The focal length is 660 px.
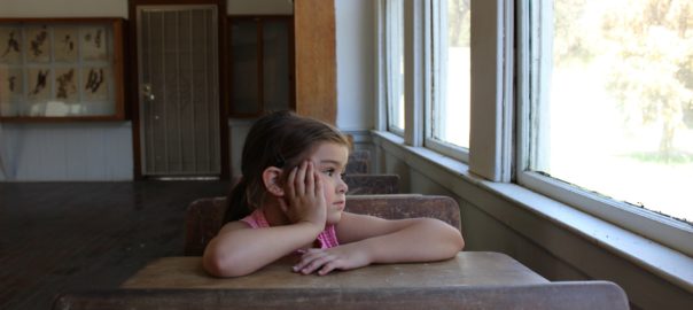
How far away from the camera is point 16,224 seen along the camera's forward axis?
18.5ft

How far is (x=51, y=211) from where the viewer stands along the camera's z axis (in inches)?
251

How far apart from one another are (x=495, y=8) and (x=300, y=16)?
2.66m

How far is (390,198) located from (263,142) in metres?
0.49

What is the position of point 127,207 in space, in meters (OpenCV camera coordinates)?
(-2.22, 0.53, 6.69)

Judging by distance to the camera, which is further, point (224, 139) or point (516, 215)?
point (224, 139)

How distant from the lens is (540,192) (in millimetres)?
1743

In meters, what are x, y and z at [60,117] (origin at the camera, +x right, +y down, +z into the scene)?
(-3.81, -0.50, 8.77)

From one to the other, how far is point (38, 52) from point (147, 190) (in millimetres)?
2560

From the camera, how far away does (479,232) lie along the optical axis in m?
2.09

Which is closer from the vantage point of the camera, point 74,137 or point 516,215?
point 516,215

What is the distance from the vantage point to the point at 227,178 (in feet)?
30.2

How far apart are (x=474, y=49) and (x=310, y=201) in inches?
42.0

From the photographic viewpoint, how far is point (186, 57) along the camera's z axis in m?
8.99

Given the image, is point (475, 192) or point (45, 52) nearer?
point (475, 192)

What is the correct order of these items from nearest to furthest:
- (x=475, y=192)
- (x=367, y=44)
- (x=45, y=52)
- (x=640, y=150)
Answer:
1. (x=640, y=150)
2. (x=475, y=192)
3. (x=367, y=44)
4. (x=45, y=52)

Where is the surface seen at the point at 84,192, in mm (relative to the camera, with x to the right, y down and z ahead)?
(-3143, 447, 7895)

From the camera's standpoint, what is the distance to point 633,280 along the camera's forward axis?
1.10 metres

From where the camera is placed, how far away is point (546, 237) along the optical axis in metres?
1.48

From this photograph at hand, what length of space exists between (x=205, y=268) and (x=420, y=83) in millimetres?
2521

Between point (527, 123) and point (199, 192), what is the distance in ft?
20.9

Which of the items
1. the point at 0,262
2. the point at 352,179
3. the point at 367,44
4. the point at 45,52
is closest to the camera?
the point at 352,179

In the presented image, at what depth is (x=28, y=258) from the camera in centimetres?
439
